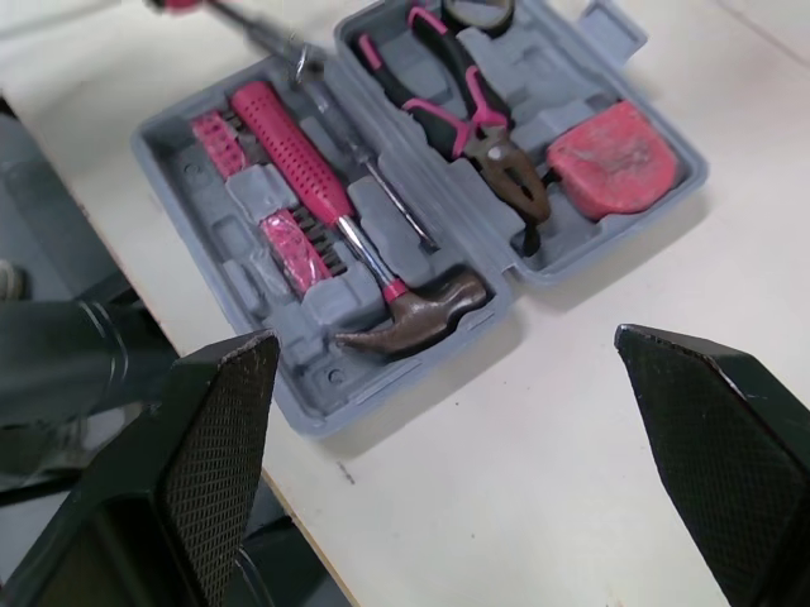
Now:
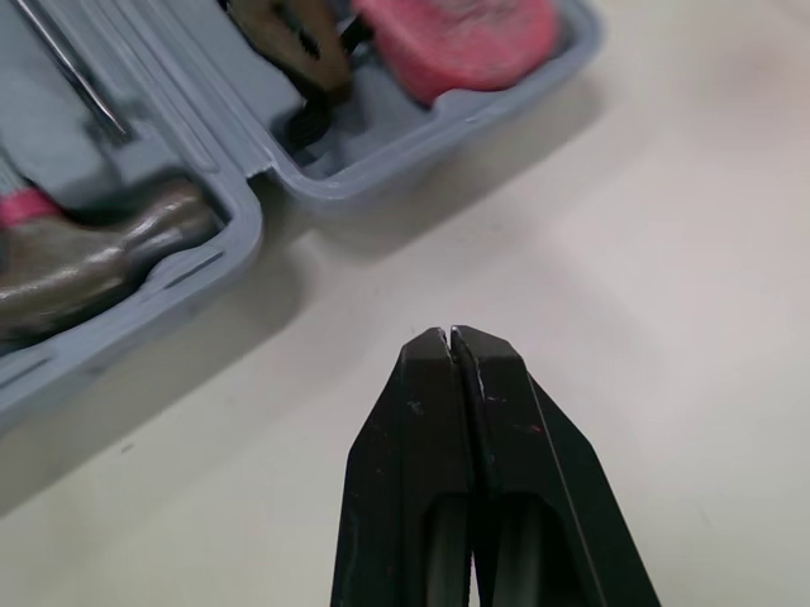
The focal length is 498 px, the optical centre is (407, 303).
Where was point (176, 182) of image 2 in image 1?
[465, 273]
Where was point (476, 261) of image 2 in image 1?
[623, 313]
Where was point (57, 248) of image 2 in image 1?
[415, 310]
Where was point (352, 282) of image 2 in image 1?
[552, 325]
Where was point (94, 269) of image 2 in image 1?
[432, 320]
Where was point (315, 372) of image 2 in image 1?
[535, 374]
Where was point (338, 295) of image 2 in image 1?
[545, 332]
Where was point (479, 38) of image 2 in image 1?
[626, 181]
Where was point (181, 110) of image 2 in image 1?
[462, 233]
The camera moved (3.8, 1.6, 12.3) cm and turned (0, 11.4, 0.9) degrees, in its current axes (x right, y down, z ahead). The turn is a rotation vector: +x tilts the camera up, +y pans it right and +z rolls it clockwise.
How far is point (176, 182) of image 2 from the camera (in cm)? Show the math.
Match in image 1: (465, 273)
Lens distortion: small
Corrected for the turn = (465, 273) rotated by (0, -11.4, -0.9) degrees = (365, 273)
Disparity in x = 365 - 176 = 189 px
Pixels from centre = 365 - 407 = -42 px
Depth = (focal length * move right - pixels from centre * move ahead) / disparity = (498 * 3.8 - (-42) * 12.3) / 189 = (1892.4 - (-516.6)) / 189 = 2409 / 189 = 12.7 cm
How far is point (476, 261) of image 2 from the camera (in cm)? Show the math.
Match in image 1: (623, 313)
Lens distortion: small
Corrected for the turn = (623, 313) rotated by (0, -11.4, -0.9) degrees = (513, 310)
Disparity in y = 310 - 261 = 49 px
Pixels from centre = 310 - 303 = 7 px
Depth = (focal length * move down - pixels from centre * move ahead) / disparity = (498 * 1.6 - 7 * 12.3) / 49 = (796.8 - 86.1) / 49 = 710.7 / 49 = 14.5 cm
